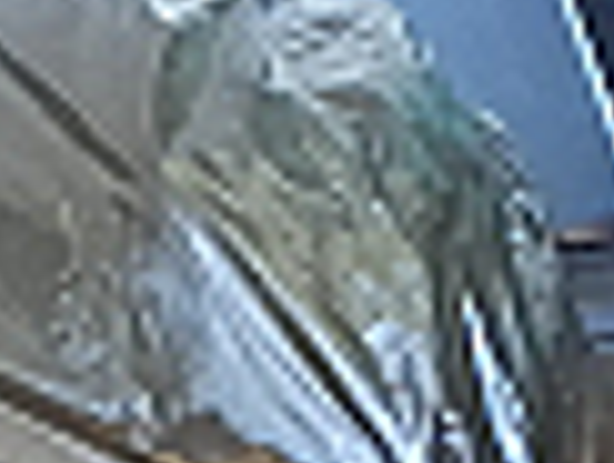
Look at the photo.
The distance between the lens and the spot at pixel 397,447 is 136 millimeters.
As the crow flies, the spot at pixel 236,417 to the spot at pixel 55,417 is 28 millimeters.
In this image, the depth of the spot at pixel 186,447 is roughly 135 millimeters.
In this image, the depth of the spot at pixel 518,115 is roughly 515 millimeters.
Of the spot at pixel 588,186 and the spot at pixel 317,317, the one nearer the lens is the spot at pixel 317,317.
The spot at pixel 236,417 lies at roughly 135 millimeters from the camera.
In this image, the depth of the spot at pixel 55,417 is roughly 139 millimeters.
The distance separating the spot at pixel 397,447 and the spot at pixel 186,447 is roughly 31 millimeters.
